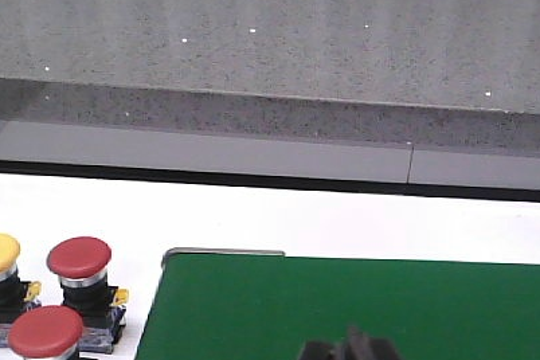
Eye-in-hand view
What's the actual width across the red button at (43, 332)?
About 3.7 centimetres, judging by the image.

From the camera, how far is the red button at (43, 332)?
The depth is 36.2 centimetres.

